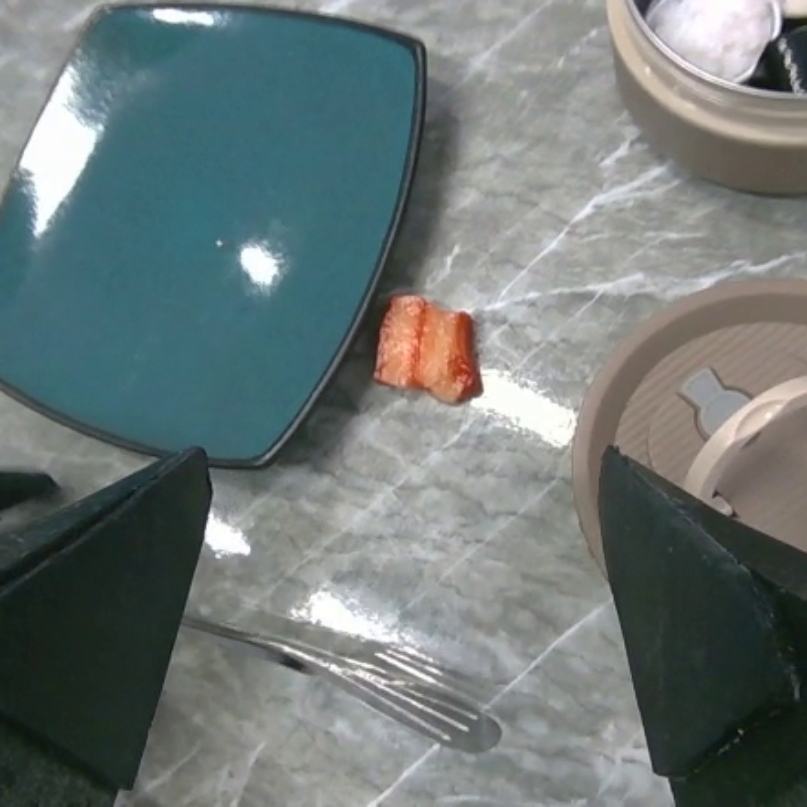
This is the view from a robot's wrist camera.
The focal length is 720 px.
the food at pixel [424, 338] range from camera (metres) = 0.252
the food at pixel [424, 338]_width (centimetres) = 3.5
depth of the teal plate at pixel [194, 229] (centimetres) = 29.0
